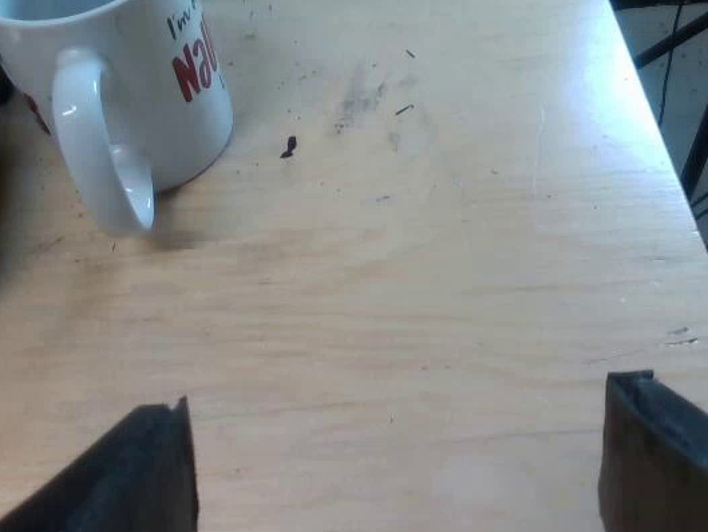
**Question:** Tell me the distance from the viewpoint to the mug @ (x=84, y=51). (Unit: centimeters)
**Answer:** 29.4 centimeters

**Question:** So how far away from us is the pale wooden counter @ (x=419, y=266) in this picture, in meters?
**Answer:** 0.327 meters

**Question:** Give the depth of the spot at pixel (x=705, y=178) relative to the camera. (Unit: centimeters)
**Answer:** 115.6 centimeters

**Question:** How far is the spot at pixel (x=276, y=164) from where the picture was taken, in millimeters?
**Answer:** 365 millimeters

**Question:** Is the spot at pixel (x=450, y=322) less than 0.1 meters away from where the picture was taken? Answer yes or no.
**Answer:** no

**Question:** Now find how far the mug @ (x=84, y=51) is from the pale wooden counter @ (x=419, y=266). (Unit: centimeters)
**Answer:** 14.7 centimeters

